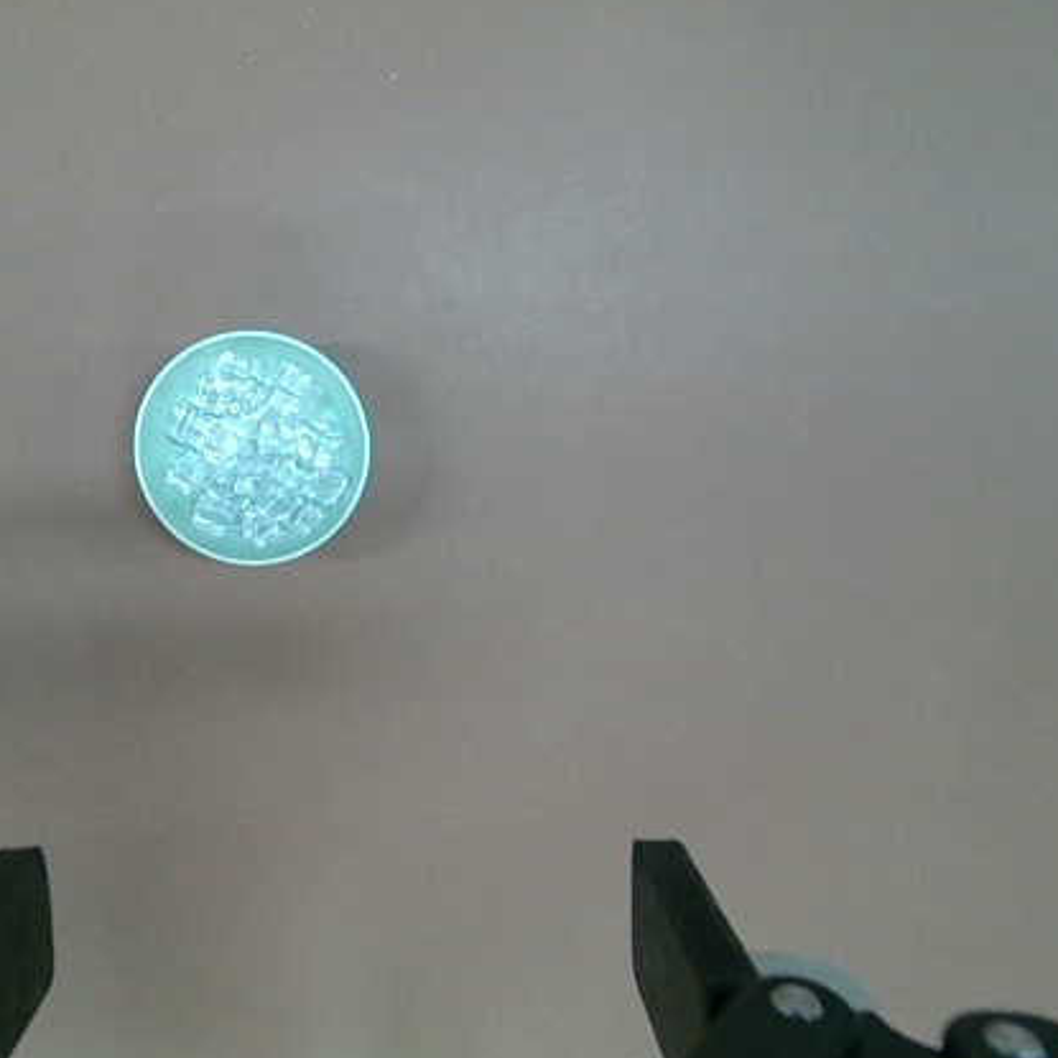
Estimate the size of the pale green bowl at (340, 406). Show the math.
Actual span ≈ 13.6 cm
Edges: (168, 364), (335, 532)
Apparent span = √((335 - 168)² + (532 - 364)²) = 237 px
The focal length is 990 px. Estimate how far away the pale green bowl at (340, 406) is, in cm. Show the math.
Depth = focal length × actual span / apparent span = 990 × 13.6 / 237 = 56.8 cm
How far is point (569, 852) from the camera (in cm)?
66.4
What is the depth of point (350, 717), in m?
0.645
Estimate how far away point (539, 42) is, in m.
0.587
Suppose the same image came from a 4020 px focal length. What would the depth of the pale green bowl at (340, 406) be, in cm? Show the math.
Depth = focal length × actual span / apparent span = 4020 × 13.6 / 237 = 230.7 cm
